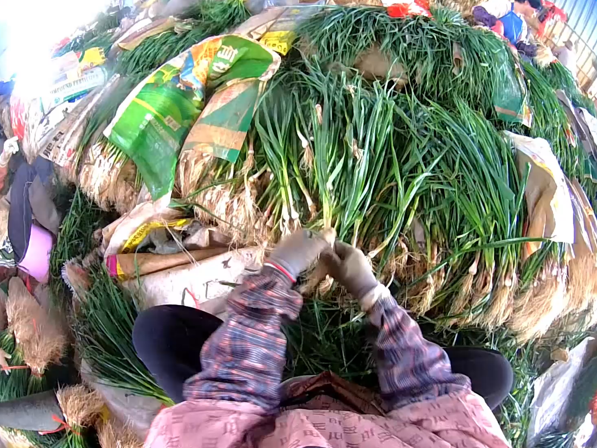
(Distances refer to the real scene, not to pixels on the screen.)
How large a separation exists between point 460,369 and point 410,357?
19.6 cm

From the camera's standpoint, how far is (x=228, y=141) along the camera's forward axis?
62.3 centimetres

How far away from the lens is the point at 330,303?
62.5 cm

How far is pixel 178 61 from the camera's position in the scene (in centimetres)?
66.0

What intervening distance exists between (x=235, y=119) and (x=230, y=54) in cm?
35.5

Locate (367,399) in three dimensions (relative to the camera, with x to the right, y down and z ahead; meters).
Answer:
(0.121, 0.306, 0.346)

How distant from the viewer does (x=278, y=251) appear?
15.35 inches

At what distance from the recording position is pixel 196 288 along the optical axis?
2.231 ft

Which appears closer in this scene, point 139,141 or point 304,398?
point 304,398

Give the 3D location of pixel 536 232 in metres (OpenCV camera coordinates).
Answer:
(0.621, 0.016, 0.427)

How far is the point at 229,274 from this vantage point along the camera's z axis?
662mm

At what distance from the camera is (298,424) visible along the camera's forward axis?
21.2 cm

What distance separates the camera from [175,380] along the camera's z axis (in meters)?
0.322

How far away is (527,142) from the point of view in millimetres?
538

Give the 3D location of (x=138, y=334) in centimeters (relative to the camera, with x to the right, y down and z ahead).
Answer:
(-27.6, 18.7, 33.3)

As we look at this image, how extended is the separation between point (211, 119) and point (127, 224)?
16.33 inches

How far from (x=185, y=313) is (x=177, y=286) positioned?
12.85 inches

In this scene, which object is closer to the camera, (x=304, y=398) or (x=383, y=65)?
(x=304, y=398)

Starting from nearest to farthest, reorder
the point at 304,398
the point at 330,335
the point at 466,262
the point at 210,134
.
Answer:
the point at 304,398 < the point at 466,262 < the point at 210,134 < the point at 330,335

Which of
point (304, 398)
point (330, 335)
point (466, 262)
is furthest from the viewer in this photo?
point (330, 335)

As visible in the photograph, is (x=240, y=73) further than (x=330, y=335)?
Yes

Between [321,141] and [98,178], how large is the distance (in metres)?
0.830

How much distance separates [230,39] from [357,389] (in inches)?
41.08
